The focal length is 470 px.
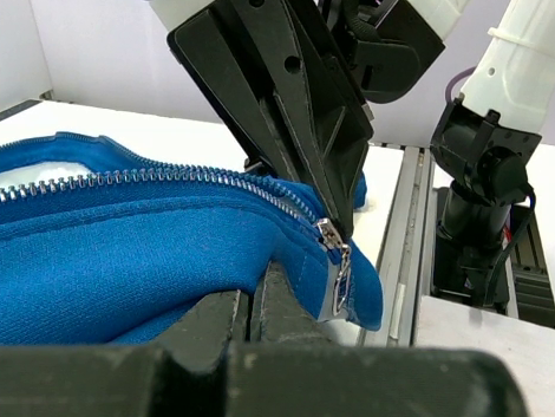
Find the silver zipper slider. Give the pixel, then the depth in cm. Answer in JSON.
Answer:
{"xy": [330, 234], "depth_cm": 18.1}

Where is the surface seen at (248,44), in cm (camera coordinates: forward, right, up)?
(22.1, -1.4, 7.8)

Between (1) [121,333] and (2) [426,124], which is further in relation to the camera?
(2) [426,124]

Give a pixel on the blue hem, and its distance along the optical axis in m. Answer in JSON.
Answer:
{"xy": [143, 273], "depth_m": 0.114}

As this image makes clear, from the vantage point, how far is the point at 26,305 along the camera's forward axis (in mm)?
109

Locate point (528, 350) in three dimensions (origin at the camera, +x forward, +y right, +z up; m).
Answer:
(0.386, 0.212, -0.120)

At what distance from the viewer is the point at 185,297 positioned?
0.114 m

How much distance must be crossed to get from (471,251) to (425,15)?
0.856 feet

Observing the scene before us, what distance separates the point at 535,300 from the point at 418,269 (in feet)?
0.366

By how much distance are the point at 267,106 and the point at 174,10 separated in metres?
0.069

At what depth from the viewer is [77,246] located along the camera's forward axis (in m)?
0.120

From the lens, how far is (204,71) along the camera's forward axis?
0.220 metres

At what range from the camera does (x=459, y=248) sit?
489 millimetres

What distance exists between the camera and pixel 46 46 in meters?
0.883

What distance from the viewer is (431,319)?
411 millimetres

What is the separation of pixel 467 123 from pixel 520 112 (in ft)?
0.146

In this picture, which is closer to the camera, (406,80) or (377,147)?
(406,80)

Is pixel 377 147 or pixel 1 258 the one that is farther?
pixel 377 147

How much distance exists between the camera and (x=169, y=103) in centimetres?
85.8
